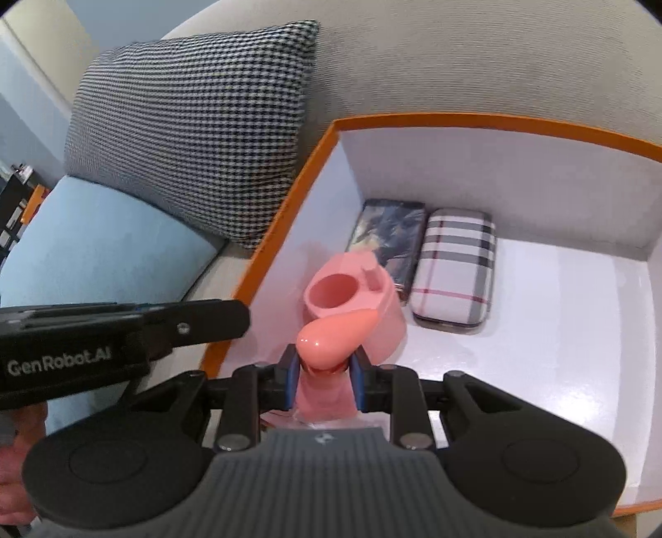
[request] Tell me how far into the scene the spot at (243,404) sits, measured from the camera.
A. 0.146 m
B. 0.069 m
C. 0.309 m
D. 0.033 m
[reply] B. 0.069 m
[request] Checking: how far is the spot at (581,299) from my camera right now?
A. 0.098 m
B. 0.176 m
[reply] B. 0.176 m
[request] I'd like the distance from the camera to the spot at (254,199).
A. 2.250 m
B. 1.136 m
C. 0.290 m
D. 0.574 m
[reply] C. 0.290 m
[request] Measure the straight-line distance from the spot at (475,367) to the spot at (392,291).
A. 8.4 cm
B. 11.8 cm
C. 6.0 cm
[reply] A. 8.4 cm
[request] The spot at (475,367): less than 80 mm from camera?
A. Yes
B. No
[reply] B. No
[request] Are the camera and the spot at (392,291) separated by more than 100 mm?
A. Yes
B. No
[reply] A. Yes
